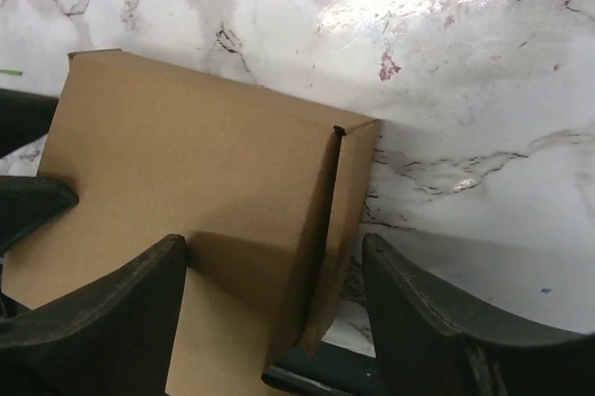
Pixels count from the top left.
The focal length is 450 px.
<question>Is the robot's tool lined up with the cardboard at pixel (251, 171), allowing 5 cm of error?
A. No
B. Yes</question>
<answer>B</answer>
